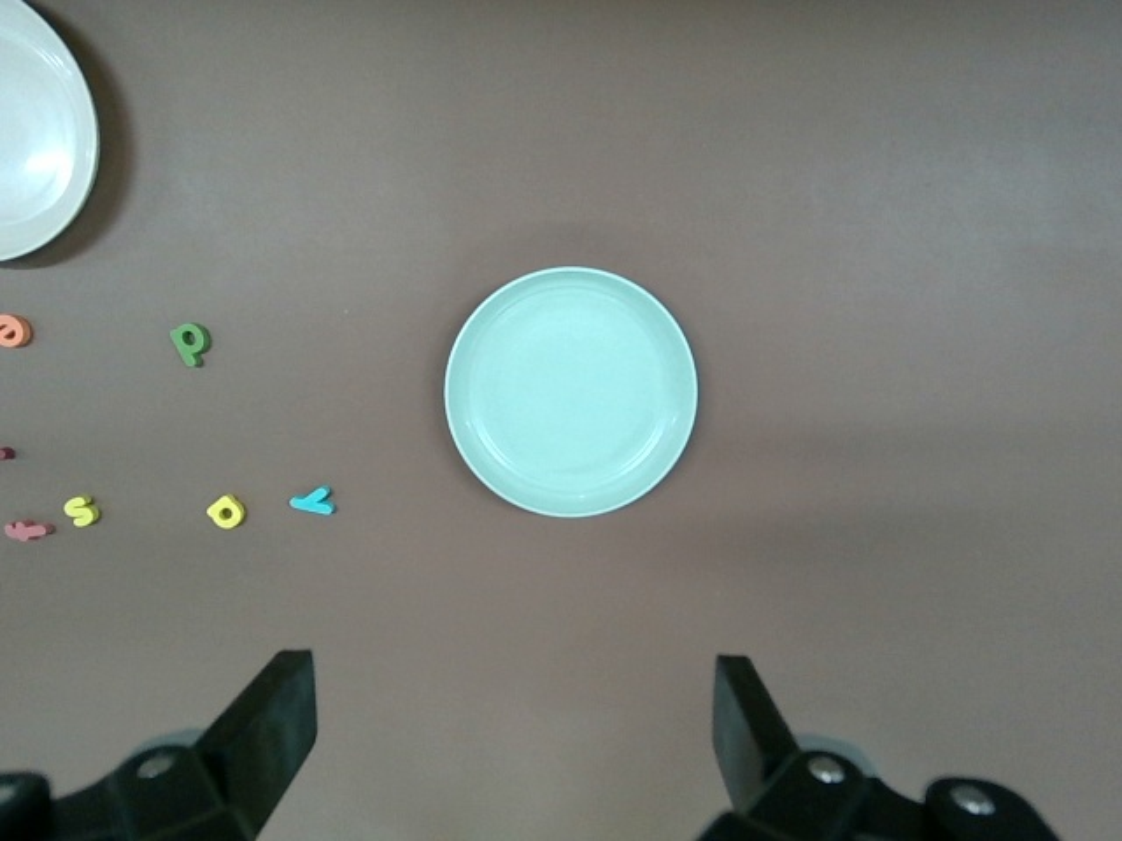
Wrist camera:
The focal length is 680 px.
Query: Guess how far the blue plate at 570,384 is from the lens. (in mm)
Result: 554 millimeters
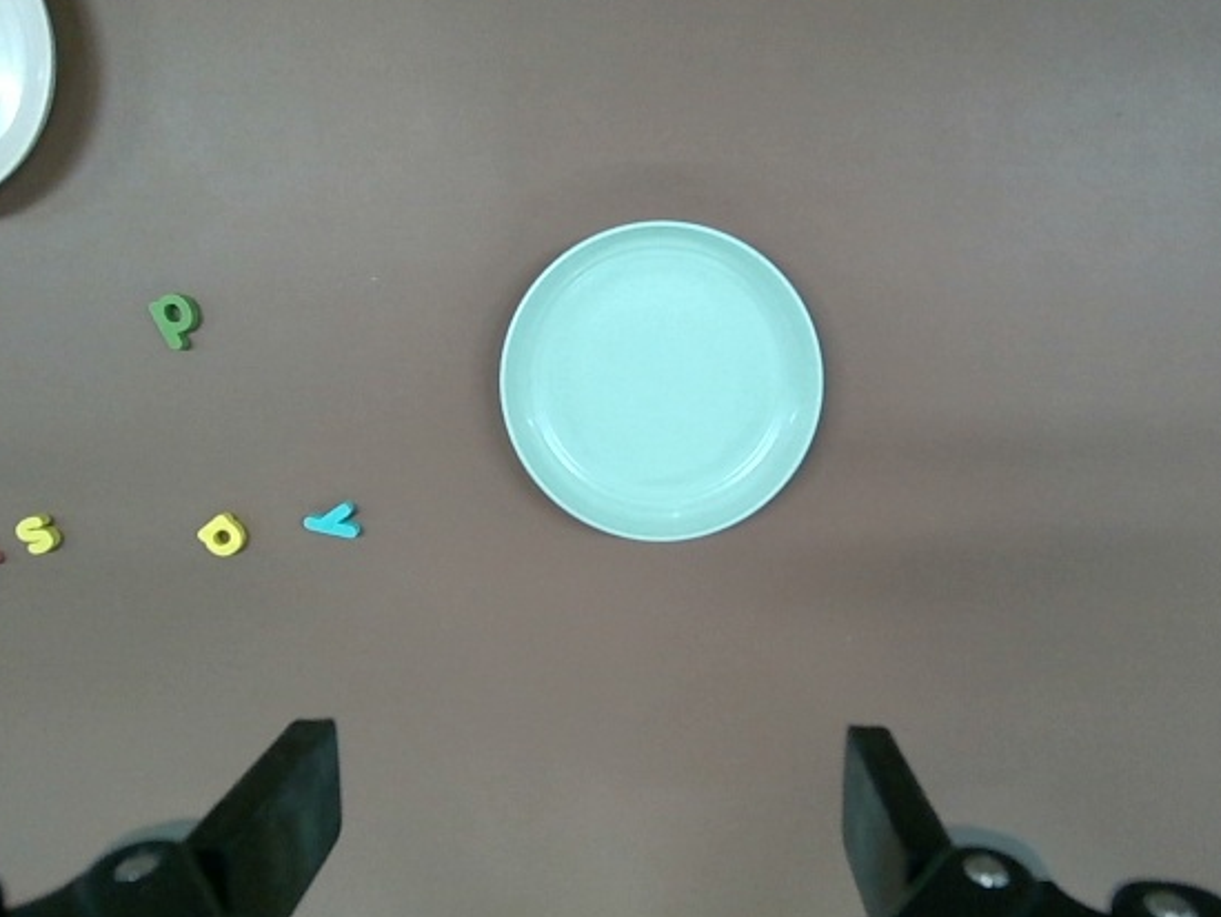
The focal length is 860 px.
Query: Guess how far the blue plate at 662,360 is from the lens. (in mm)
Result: 548 millimeters
